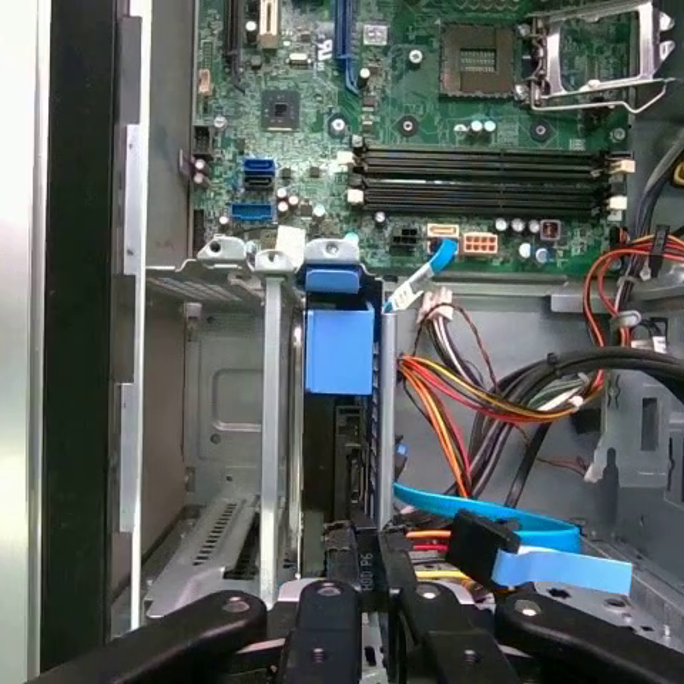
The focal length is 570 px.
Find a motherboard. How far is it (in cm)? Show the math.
Pixel: (372, 121)
Edges: (194, 134), (627, 138)
Size in the image = √((627 - 194)² + (138 - 134)²) = 433 px
Actual size ≈ 24.1 cm
Distance from the camera = focal length · actual size / size in the image = 570 · 24.1 / 433 = 31.7 cm
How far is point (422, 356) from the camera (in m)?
0.324
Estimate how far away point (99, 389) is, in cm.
16.0
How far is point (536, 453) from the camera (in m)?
0.326
